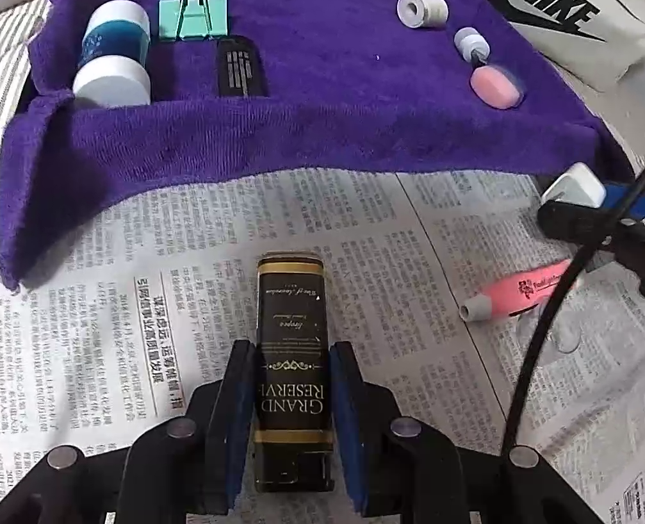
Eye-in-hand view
Question: Please report the distance between the lens and point (274, 257). (Unit: m) Digits only.
Answer: 0.134

Question: Please determine whether point (571, 186) is closer to the camera than point (253, 333).
Answer: No

Question: Guess how far point (97, 496) is from the lens. (Unit: m) Digits only.
Answer: 0.060

